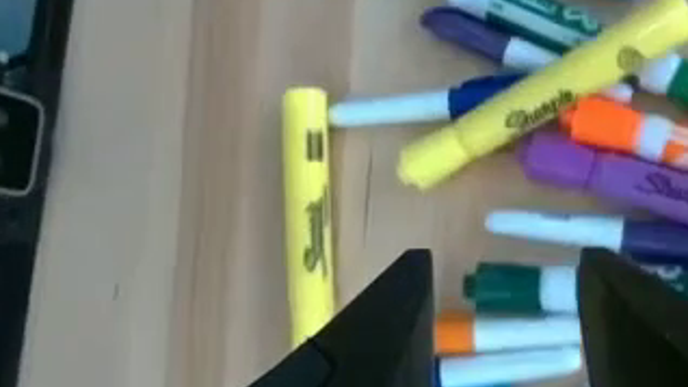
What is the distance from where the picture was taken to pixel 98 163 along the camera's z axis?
13.07 inches

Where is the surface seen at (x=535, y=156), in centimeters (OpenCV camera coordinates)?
(7.0, -1.3, 24.9)

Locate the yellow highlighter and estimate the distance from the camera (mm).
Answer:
[303,217], 276 mm

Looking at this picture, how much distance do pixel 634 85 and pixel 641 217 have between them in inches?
1.95

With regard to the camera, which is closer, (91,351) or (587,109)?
(587,109)

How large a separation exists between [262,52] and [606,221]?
162 mm

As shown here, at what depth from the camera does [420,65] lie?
0.286m

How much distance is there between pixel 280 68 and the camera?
1.011 ft

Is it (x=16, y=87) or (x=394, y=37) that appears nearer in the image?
(x=394, y=37)

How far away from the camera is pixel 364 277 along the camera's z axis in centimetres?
28.1

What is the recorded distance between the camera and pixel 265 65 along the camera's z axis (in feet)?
1.020

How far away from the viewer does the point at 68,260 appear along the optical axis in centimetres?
33.0

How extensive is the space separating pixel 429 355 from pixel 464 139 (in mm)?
173

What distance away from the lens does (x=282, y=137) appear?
288 millimetres

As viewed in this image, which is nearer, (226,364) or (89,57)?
(226,364)

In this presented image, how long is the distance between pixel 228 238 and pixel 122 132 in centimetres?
7.3

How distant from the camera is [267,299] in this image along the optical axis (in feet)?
0.965

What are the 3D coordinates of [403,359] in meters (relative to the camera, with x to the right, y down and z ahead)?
(0.006, 0.017, 0.072)
